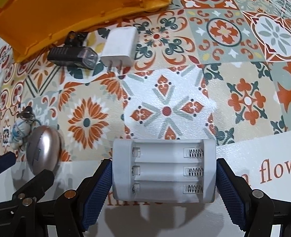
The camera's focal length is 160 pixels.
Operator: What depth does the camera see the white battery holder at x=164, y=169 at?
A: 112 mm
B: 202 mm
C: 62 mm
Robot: A
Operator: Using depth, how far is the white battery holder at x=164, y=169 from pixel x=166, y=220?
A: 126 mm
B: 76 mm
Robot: B
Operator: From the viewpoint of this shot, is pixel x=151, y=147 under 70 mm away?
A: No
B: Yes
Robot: A
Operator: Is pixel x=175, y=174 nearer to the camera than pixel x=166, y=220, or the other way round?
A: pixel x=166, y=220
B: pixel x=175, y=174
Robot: B
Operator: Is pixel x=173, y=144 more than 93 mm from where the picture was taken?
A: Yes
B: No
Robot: A
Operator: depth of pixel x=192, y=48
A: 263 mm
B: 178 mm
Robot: B
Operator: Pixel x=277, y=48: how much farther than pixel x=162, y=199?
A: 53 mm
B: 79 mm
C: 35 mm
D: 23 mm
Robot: A
